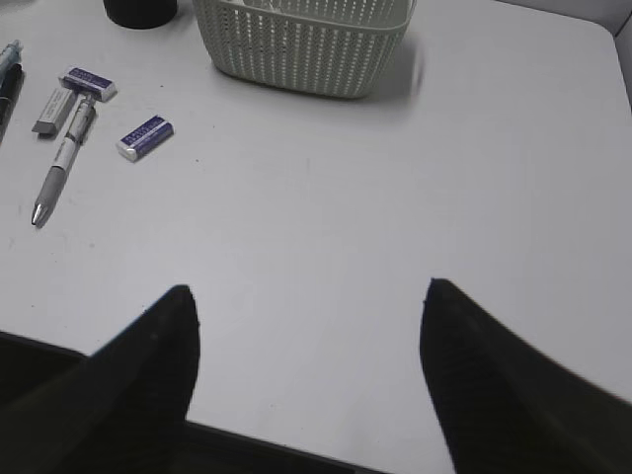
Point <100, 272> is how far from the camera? 14.3 inches
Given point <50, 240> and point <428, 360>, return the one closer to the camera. Point <428, 360>
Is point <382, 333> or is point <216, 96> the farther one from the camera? Point <216, 96>
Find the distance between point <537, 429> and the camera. 2.6 inches
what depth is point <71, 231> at 15.0 inches
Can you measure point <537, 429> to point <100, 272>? 13.9 inches
